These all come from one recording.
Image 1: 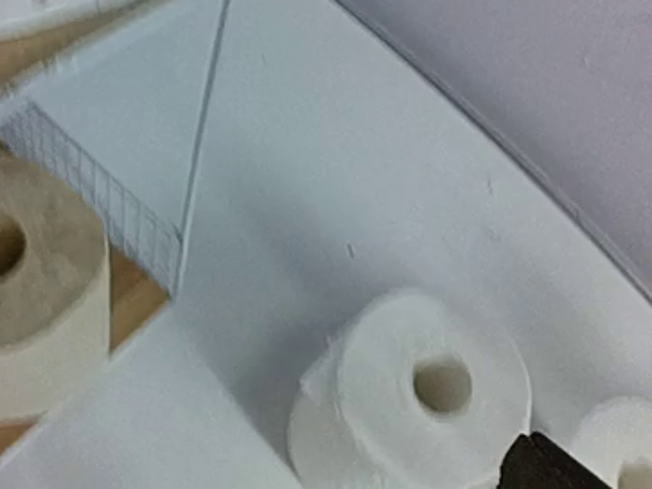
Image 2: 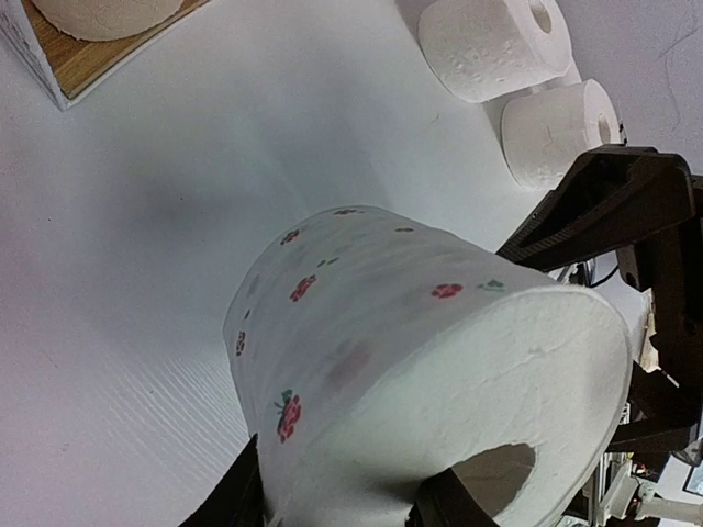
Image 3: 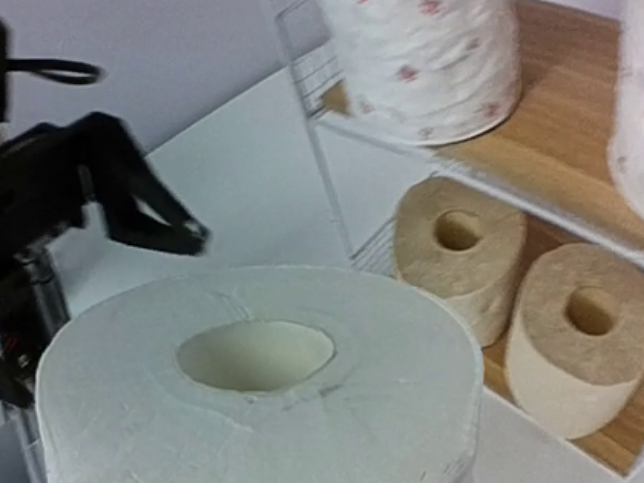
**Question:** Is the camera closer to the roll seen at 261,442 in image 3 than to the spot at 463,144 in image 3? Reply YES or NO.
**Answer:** YES.

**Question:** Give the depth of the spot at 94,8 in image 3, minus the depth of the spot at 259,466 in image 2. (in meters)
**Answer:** 0.565 m.

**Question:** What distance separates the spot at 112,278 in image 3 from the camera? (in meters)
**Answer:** 0.642 m.

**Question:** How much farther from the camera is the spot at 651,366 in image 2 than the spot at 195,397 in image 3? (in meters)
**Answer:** 0.556 m.

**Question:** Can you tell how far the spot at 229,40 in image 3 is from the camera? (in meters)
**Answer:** 0.793 m.

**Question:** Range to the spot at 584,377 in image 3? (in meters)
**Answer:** 0.308 m.

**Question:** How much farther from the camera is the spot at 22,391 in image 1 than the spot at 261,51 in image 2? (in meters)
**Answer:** 0.036 m.

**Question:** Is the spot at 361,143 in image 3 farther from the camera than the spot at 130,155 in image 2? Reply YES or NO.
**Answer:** YES.

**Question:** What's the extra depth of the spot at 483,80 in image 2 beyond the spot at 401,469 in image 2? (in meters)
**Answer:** 0.225 m.

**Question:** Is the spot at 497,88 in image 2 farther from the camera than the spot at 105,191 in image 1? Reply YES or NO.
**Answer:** NO.

